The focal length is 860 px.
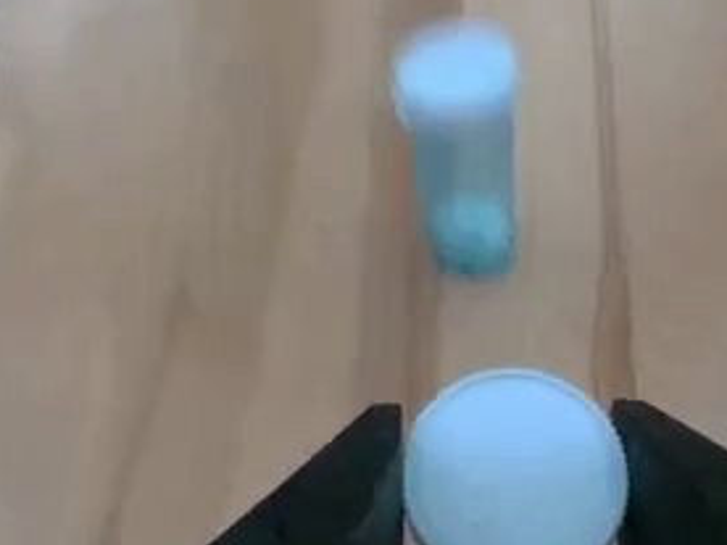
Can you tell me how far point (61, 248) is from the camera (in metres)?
0.252

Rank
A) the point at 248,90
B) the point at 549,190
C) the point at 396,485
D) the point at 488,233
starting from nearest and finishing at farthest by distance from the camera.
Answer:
the point at 396,485, the point at 488,233, the point at 549,190, the point at 248,90

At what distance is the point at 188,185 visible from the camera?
0.258 meters

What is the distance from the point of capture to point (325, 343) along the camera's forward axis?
21.8 cm

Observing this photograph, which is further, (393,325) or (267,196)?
(267,196)

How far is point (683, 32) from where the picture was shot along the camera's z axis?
26.2 cm

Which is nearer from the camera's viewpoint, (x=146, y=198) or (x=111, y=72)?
(x=146, y=198)

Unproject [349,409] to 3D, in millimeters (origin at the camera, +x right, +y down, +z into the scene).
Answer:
(-3, 33, 206)

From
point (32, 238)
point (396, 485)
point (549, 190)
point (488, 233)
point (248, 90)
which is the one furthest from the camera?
point (248, 90)

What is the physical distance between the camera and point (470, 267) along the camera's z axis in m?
0.220

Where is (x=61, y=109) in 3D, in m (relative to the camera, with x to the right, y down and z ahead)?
(-0.099, -0.054, 0.288)

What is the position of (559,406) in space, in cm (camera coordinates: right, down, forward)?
(2.3, 1.6, 9.8)

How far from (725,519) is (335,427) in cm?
14.1

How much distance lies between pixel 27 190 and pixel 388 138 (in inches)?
4.40

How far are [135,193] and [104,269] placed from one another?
0.028 metres

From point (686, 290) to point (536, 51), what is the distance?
0.323ft

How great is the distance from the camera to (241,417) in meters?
0.211

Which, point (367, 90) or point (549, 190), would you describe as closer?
point (549, 190)

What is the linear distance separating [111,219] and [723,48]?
0.191 meters

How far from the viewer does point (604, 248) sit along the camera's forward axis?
0.221 meters

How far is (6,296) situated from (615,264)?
0.549 ft

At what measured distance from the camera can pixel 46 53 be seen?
1.007 ft

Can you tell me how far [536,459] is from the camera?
0.310 feet
